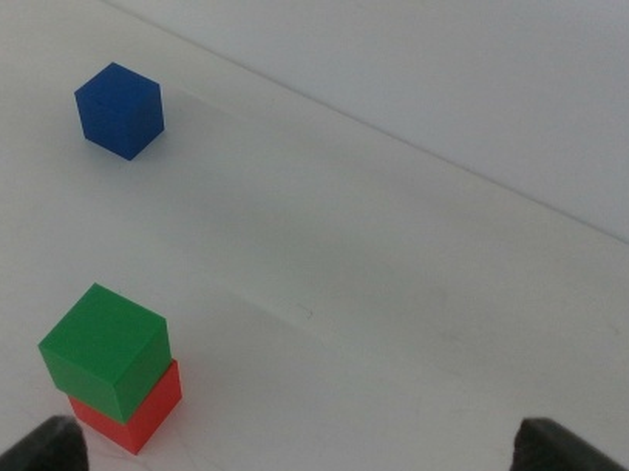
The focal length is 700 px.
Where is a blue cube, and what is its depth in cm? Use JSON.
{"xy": [119, 111], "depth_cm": 56.8}
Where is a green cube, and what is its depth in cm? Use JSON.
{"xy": [104, 348], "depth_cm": 38.6}
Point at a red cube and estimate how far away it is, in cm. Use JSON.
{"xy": [138, 419], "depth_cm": 42.6}
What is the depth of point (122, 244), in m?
0.554
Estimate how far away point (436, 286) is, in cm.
54.6
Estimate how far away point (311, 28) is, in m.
0.618
